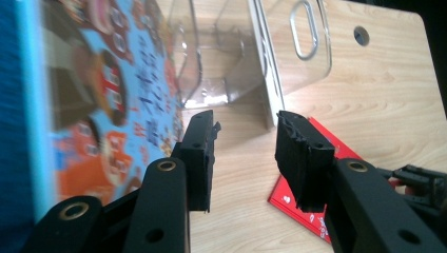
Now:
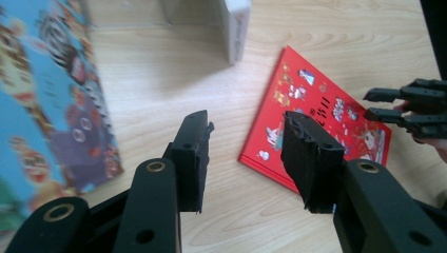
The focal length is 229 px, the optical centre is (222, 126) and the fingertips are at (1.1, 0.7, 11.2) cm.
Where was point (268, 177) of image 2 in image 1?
[288, 216]
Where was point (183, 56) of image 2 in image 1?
[236, 125]
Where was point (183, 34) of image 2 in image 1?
[238, 109]
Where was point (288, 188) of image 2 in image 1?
[303, 225]
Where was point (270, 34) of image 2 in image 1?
[299, 107]
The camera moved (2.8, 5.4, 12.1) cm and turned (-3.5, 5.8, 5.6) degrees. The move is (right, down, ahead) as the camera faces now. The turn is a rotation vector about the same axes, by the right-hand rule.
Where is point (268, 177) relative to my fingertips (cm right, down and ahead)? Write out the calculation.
Match in image 1: (288, 216)
Lens distortion: small
With the camera's turn undone = (288, 216) rotated by (3.5, -5.8, -5.6) degrees = (270, 193)
Shift in y = 193 - 177 = 16 px
Pixels from centre = 193 - 126 = 67 px
Depth = (focal length * move down - pixels from centre * move ahead) / shift = (229 * 5.4 - 67 * 12.1) / 16 = (1236.6 - 810.7) / 16 = 425.9 / 16 = 26.6 cm
Right of the camera = (x - centre x) * depth / focal length = (268 - 222) * 26.6 / 229 = 5.3 cm
Down from the camera = (y - centre y) * depth / focal length = (177 - 126) * 26.6 / 229 = 5.9 cm
From the fingertips = (right, down, depth) - fingertips = (5.3, 5.9, 26.6) - (1.1, 0.7, 11.2) = (4.2, 5.2, 15.4) cm
Is that point where the fingertips would close? no
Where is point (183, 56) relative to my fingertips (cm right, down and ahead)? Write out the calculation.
Match in image 1: (236, 125)
Lens distortion: small
With the camera's turn undone = (236, 125) rotated by (3.5, -5.8, -5.6) degrees = (212, 111)
Shift in y = 111 - 56 = 55 px
Pixels from centre = 111 - 126 = -15 px
Depth = (focal length * move down - pixels from centre * move ahead) / shift = (229 * 5.4 - (-15) * 12.1) / 55 = (1236.6 - (-181.5)) / 55 = 1418.1 / 55 = 25.8 cm
Right of the camera = (x - centre x) * depth / focal length = (183 - 222) * 25.8 / 229 = -4.4 cm
Down from the camera = (y - centre y) * depth / focal length = (56 - 126) * 25.8 / 229 = -7.9 cm
From the fingertips = (right, down, depth) - fingertips = (-4.4, -7.9, 25.8) - (1.1, 0.7, 11.2) = (-5.5, -8.6, 14.6) cm
Is that point where the fingertips would close? no
